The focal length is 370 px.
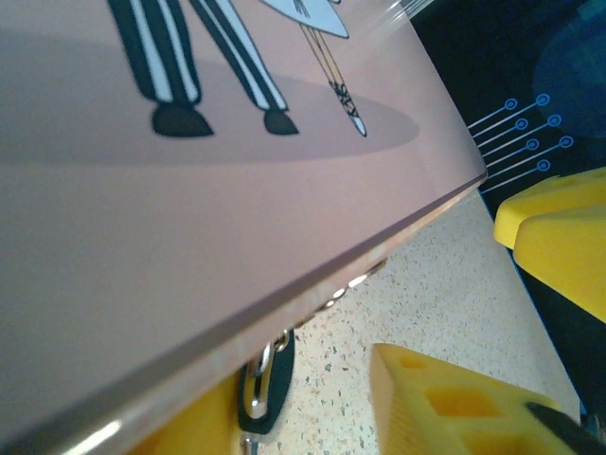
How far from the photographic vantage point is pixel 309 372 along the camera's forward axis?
150mm

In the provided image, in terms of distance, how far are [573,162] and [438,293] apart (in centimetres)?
42.0

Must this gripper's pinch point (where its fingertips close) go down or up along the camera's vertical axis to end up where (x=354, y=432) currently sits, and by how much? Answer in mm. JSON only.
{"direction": "down", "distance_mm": 53}

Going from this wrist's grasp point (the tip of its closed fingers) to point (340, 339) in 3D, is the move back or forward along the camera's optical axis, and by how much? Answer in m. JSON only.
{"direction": "forward", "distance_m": 0.081}

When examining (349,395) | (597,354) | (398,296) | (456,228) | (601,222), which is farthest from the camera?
(597,354)

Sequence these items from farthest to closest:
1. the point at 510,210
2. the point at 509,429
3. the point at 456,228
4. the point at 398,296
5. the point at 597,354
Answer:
the point at 597,354 > the point at 456,228 > the point at 398,296 > the point at 510,210 > the point at 509,429

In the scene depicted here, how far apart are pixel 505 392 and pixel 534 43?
671mm

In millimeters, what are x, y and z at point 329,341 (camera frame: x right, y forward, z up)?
(12, 167, -52)

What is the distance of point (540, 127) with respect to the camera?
566 mm

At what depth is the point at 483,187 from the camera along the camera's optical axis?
620 millimetres

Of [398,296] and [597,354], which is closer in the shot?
[398,296]

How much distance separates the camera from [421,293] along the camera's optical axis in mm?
262

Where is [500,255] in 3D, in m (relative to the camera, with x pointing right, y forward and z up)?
(0.268, 0.496, -0.039)

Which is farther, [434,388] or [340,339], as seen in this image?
[340,339]

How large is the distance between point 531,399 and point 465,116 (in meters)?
0.66

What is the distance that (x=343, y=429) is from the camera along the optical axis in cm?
15.1

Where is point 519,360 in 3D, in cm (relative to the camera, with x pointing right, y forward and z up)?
(22.0, 37.2, -13.6)

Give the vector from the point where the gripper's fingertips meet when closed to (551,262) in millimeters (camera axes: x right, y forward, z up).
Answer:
(70, 11, 24)

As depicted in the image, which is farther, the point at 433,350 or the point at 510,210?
the point at 433,350

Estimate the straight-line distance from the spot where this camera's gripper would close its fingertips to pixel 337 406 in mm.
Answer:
75

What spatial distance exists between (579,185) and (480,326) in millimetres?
229

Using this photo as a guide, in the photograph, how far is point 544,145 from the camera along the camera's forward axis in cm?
56.4

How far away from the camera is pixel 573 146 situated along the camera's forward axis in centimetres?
54.2

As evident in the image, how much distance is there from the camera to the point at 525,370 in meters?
0.37

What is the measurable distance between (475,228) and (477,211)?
57mm

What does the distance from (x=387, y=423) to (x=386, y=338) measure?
132mm

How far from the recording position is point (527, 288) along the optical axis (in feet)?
1.94
